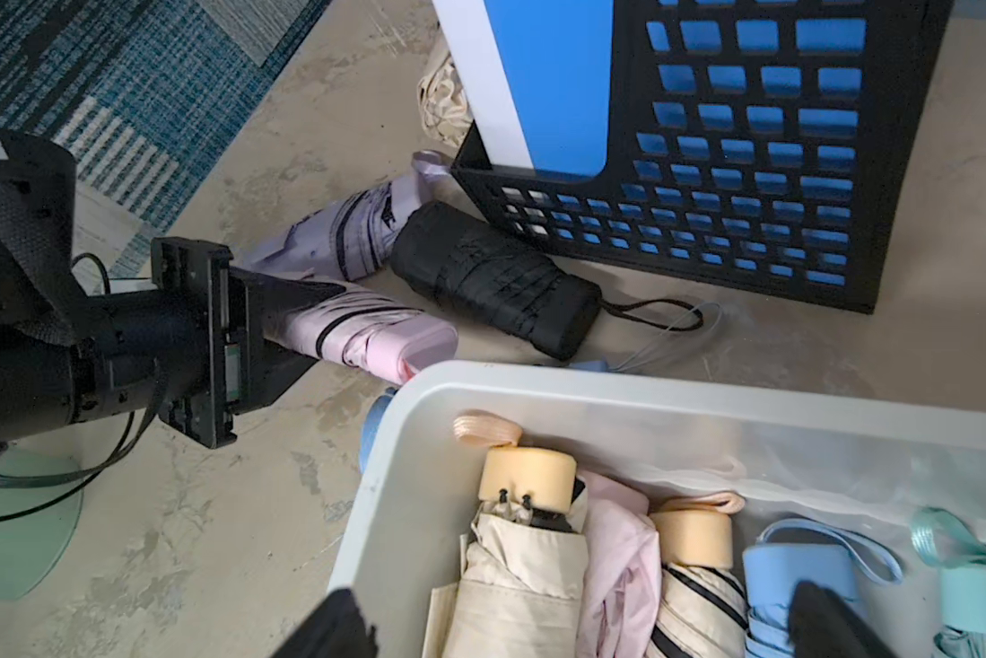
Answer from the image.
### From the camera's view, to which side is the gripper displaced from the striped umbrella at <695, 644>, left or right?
left

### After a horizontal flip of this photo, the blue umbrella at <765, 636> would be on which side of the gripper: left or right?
left

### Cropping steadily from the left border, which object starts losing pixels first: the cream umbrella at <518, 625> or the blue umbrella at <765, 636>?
the cream umbrella

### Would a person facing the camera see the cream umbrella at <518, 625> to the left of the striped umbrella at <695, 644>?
no

